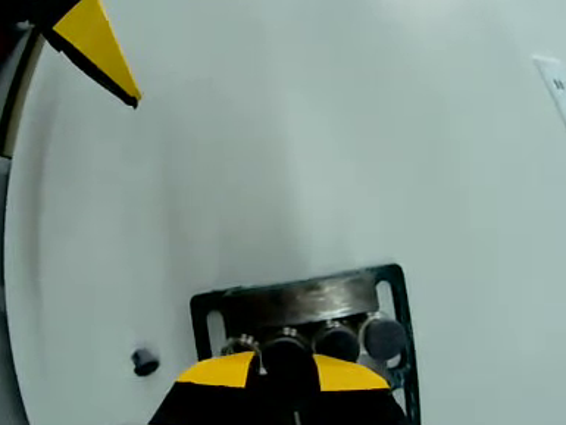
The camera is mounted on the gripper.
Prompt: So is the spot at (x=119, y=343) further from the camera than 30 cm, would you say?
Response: Nope.

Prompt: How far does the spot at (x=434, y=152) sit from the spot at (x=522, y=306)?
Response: 14.2 cm.

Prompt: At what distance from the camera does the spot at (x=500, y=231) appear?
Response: 19.6 cm.

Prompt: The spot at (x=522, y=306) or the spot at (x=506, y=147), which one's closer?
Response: The spot at (x=522, y=306).

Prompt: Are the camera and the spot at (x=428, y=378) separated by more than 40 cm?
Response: Nope.

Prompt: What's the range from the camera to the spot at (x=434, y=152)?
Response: 21.2 cm.

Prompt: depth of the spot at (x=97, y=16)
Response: 8.1 cm.

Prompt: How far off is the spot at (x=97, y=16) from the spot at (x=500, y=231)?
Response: 27.3 cm.

